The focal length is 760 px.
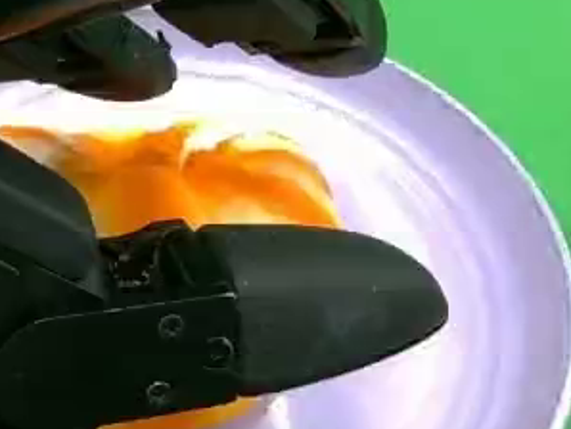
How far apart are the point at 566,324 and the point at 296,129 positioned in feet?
0.35

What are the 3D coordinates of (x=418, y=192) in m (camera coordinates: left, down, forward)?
(-0.042, -0.007, 0.246)

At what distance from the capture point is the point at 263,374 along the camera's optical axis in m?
0.11

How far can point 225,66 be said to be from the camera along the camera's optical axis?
26.6 centimetres

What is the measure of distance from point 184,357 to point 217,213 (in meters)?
0.08

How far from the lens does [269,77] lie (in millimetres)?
267

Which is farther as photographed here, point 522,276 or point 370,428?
point 522,276

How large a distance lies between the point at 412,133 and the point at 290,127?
0.135 ft

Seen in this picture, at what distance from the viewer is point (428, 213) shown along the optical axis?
241mm

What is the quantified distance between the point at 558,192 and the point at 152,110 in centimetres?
14.3

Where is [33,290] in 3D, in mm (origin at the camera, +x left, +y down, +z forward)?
(31, 9, 92)

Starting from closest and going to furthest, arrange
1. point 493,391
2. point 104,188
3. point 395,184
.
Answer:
point 104,188, point 493,391, point 395,184

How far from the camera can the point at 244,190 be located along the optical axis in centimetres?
18.5

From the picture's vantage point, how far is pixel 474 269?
0.745 ft

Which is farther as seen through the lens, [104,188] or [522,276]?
[522,276]

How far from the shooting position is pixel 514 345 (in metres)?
0.21

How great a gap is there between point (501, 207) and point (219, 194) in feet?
0.31

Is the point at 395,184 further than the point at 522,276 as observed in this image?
Yes

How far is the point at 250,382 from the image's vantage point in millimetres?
109

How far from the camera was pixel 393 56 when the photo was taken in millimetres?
308

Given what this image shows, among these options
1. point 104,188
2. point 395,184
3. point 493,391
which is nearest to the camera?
point 104,188

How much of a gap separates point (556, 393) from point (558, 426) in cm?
1.0

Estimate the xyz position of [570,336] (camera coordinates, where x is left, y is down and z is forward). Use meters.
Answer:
(-0.070, 0.030, 0.192)
